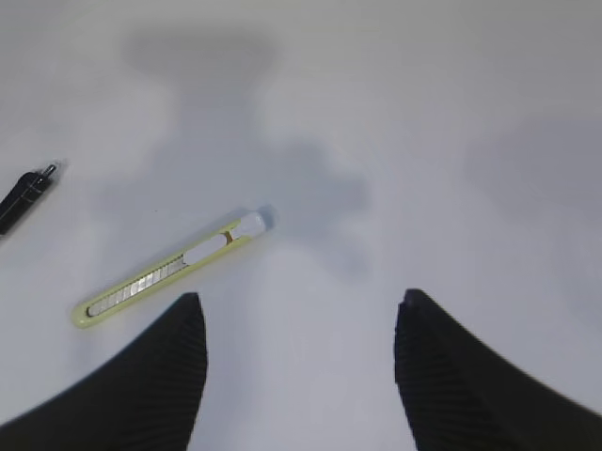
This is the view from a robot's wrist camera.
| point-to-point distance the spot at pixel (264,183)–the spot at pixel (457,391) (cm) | 22.2 |
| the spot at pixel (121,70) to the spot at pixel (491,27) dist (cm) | 24.2 |
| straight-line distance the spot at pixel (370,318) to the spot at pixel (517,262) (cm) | 9.8 |
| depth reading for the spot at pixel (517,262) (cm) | 28.8 |
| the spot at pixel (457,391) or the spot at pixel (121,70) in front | spot at pixel (457,391) |
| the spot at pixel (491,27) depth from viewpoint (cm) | 30.4 |
